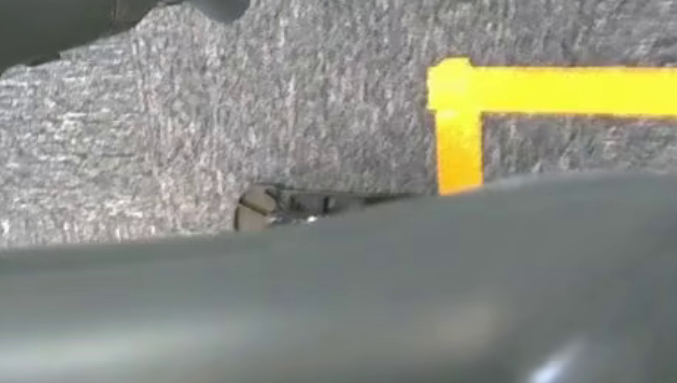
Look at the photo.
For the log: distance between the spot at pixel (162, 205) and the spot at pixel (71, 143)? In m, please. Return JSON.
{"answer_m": 0.134}

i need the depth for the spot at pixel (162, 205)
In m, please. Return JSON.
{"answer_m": 0.737}

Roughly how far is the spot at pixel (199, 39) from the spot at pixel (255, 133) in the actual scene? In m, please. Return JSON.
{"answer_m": 0.118}

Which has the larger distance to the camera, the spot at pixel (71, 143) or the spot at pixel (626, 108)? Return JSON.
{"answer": "spot at pixel (71, 143)"}

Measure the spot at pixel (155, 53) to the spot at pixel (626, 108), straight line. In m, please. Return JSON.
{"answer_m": 0.481}

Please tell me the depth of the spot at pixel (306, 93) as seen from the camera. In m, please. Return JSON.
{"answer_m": 0.664}

